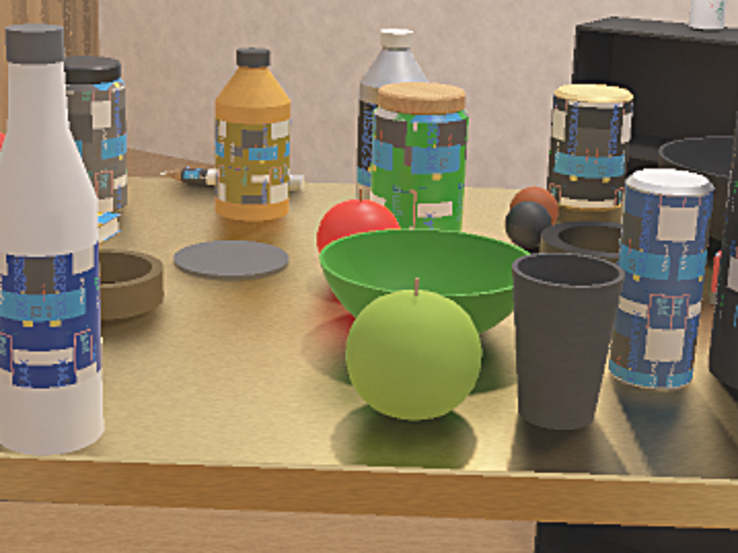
The z-distance from the camera to the coaster seen at column 231, row 260 is 1042 millimetres.
Measured from the camera, the bowl seen at column 428, row 262 is 975 millimetres away.
In this image, the depth of the can seen at column 660, row 278 is roughly 801 millimetres.
Along the camera's viewing axis, the point at column 25, row 391 is 701 millimetres out.
In camera coordinates, the point at column 112, row 81 has a depth of 1130 millimetres.
The z-distance from the camera to the point at column 621, row 449 is 749 millimetres.
The estimated depth of the point at column 572, row 389 from the camera is 759 millimetres.
The photo places the point at column 54, row 157 at a depth of 673 millimetres.
